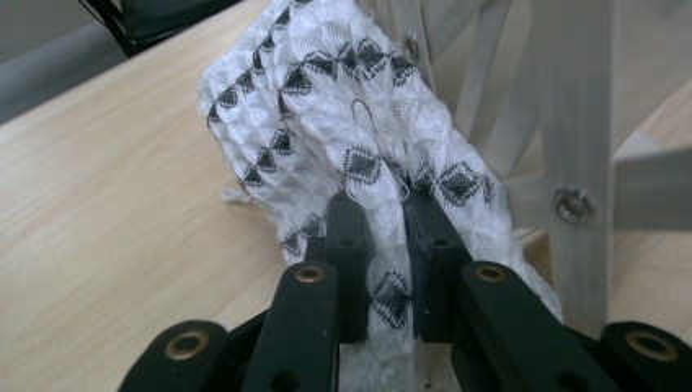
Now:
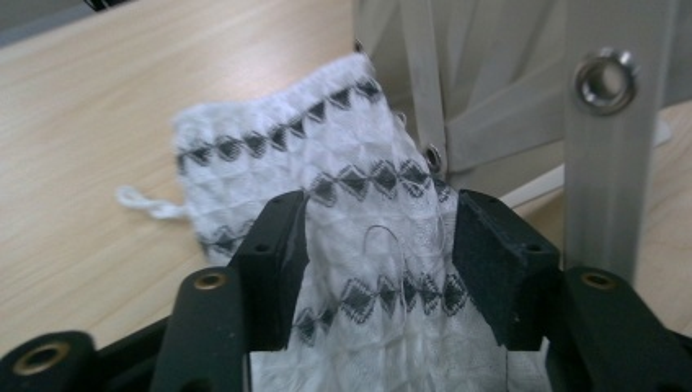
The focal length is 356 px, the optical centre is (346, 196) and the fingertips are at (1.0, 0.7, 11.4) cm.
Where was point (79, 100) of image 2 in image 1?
[122, 149]
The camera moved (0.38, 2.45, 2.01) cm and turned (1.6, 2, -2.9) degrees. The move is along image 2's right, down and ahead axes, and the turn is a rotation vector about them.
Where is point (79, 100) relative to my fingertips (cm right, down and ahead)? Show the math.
In image 1: (122, 149)
Lens distortion: small
Corrected for the turn = (122, 149) rotated by (-1.6, -2, 2.9) degrees = (108, 146)
Disparity in y = 146 - 100 = 46 px
Pixels from centre = 146 - 196 = -50 px
Depth = (focal length × move down - pixels from centre × move ahead) / disparity = (356 × 2.45 - (-50) × 2.01) / 46 = (872.2 - (-100.5)) / 46 = 972.7 / 46 = 21.1 cm
Right of the camera ≈ -16.0 cm
Down from the camera ≈ -5.8 cm
From the fingertips = (right, down, depth) - fingertips = (-16.0, -5.8, 21.1) - (1.0, 0.7, 11.4) = (-17.0, -6.5, 9.7) cm
Between the fingers? no
